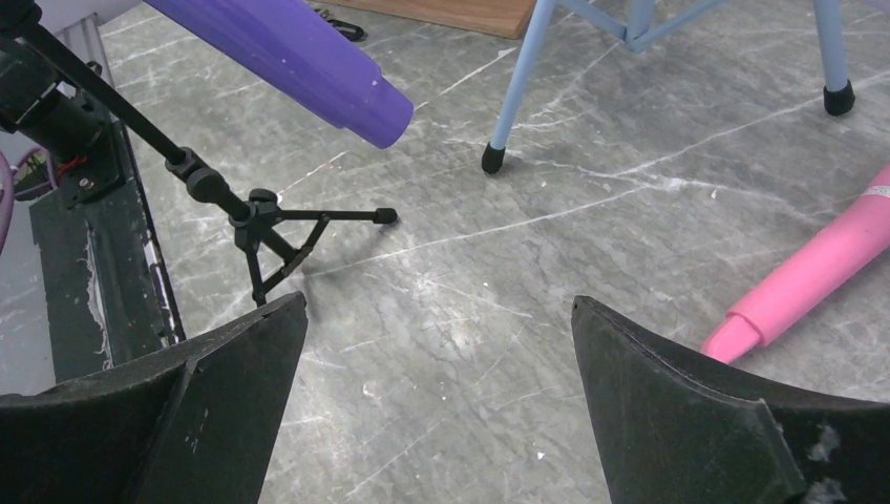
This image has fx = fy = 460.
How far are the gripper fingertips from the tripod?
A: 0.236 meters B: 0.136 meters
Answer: A
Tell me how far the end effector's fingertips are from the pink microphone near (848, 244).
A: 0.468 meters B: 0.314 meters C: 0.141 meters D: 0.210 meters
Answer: B
